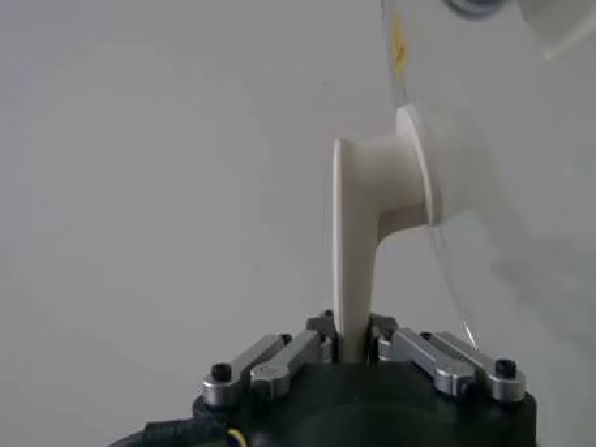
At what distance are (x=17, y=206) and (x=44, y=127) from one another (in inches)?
4.13

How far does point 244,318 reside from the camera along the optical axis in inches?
20.99

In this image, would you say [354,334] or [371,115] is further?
[371,115]

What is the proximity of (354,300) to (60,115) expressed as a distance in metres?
0.491

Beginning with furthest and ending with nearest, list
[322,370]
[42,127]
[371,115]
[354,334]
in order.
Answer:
[42,127] > [371,115] > [354,334] > [322,370]

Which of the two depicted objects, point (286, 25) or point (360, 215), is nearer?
point (360, 215)

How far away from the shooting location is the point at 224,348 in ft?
1.761

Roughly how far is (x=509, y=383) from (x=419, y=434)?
0.043m

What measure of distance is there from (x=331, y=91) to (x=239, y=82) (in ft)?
0.368

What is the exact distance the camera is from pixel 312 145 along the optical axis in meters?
0.517

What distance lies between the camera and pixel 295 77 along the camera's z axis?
0.515 meters

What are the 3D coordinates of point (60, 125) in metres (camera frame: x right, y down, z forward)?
(-0.291, -0.120, 0.545)

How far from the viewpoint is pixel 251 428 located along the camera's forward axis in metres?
0.137

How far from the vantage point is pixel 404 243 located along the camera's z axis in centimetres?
51.3

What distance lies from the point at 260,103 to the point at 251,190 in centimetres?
10.6

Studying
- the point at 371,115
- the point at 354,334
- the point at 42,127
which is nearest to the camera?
the point at 354,334

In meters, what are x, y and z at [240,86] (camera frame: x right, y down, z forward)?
(-0.068, -0.165, 0.521)

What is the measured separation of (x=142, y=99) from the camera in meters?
0.533

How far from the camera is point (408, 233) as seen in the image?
1.680 ft

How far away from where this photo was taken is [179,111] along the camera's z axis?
1.737 feet

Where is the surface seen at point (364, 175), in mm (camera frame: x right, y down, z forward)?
(34, -24, 216)

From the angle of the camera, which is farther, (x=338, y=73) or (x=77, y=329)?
(x=77, y=329)

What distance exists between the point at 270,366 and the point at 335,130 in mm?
392
